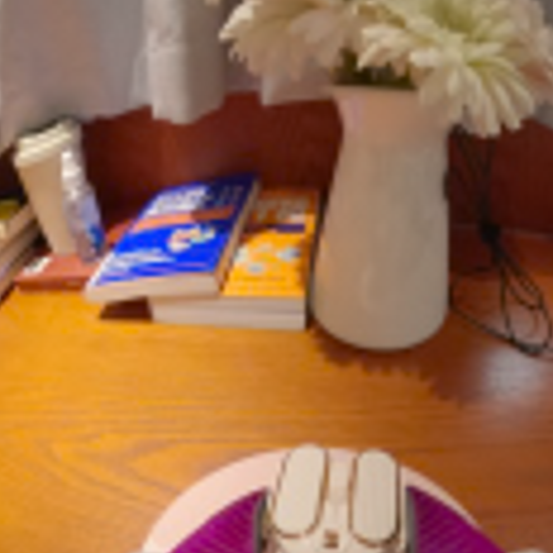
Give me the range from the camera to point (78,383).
The depth is 34.5 cm.
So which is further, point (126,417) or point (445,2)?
Farther: point (126,417)
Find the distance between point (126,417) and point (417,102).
The distance is about 31.2 cm.
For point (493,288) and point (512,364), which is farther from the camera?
Point (493,288), it's more distant.
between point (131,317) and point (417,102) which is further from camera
Point (131,317) is more distant.
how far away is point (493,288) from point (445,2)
It comes to 31.8 cm.
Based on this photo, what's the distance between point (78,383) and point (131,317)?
The distance is about 9.3 cm.
